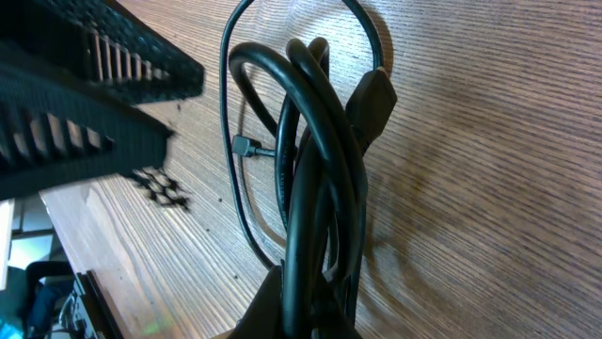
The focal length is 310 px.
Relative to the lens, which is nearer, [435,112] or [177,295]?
[435,112]

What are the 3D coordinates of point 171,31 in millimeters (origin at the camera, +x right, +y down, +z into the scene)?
(-136, -148, 327)

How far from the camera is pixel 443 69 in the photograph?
154mm

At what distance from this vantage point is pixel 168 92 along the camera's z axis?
0.469 feet

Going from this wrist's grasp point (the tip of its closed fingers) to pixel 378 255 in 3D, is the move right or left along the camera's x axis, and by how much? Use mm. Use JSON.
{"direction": "right", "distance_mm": 46}

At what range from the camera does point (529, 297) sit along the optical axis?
5.15 inches

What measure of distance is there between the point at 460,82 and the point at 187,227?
10.37 inches

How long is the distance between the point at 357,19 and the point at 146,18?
11.97 inches

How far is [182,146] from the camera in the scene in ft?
1.02

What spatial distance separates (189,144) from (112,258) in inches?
9.78

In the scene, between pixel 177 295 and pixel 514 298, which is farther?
pixel 177 295

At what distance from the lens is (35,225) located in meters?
1.90

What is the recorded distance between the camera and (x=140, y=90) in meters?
0.14

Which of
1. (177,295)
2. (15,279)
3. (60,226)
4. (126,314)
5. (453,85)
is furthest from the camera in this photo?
(15,279)

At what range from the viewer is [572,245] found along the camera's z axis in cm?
12.2

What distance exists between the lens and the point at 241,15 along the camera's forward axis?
255 mm

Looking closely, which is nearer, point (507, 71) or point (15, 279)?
point (507, 71)

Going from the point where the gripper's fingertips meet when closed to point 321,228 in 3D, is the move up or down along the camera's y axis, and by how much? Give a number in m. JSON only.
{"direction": "up", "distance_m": 0.020}

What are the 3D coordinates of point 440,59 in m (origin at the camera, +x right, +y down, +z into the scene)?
(0.073, -0.056, 0.155)

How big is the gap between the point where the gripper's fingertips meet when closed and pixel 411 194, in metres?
0.09

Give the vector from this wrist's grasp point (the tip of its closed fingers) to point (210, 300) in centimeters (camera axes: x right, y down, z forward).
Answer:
(-8.0, 8.6, 18.3)

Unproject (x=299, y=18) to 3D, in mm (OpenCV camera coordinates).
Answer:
(1, -106, 214)

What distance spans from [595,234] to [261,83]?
209mm

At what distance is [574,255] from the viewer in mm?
122

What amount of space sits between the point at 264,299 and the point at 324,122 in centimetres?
4.4

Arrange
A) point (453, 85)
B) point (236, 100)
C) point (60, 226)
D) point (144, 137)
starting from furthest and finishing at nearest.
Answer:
point (60, 226) > point (236, 100) > point (453, 85) > point (144, 137)

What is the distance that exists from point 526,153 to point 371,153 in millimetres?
74
